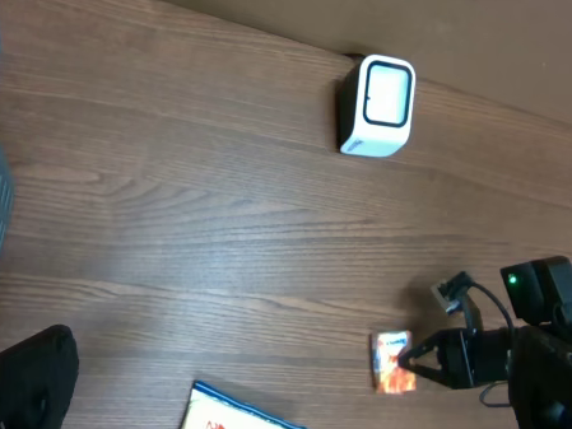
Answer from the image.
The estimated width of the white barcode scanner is four inches.
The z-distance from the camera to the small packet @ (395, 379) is twenty-two inches.
